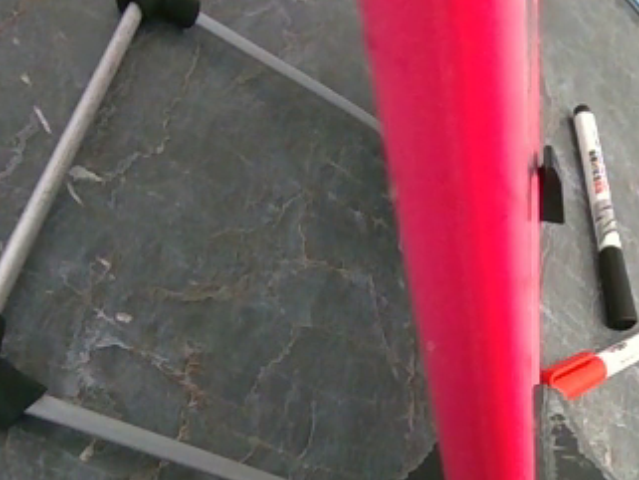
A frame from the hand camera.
the spot at pixel column 598, row 84 depth from viewpoint (meters) ... 0.48
the spot at pixel column 118, row 265 depth from viewpoint (meters) ... 0.23
the spot at pixel column 172, row 365 depth from viewpoint (meters) ... 0.22
